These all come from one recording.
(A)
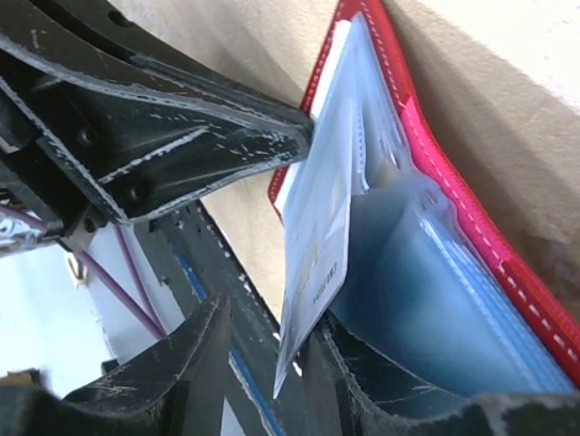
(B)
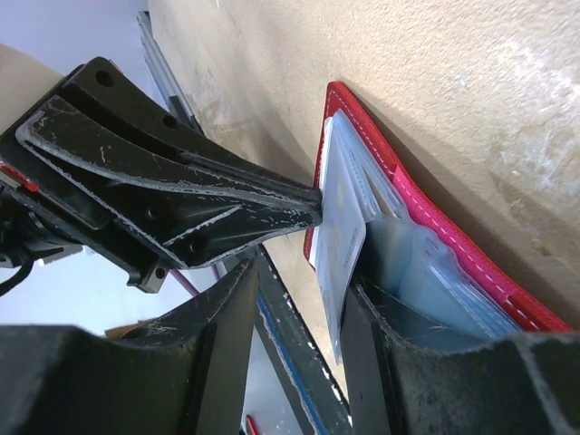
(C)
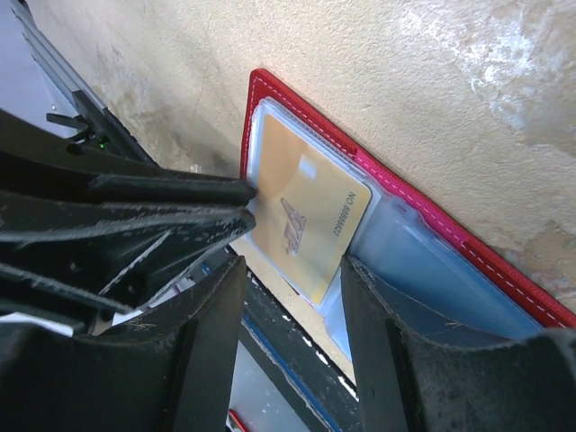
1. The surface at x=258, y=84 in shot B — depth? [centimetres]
21 centimetres
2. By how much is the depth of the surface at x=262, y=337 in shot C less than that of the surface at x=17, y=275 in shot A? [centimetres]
237 centimetres
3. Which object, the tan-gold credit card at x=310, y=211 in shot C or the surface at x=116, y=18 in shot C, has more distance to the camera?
The surface at x=116, y=18 in shot C
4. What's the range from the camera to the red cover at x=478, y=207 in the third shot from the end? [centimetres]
11 centimetres
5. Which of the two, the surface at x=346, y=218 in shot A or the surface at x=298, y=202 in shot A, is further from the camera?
The surface at x=298, y=202 in shot A
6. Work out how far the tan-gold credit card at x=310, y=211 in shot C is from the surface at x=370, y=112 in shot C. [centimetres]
5 centimetres
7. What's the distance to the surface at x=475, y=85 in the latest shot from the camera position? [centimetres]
8 centimetres
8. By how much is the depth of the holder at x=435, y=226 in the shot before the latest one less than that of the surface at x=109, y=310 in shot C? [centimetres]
7 centimetres
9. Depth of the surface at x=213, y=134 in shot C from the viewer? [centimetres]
20 centimetres
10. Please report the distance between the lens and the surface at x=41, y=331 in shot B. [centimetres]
3 centimetres
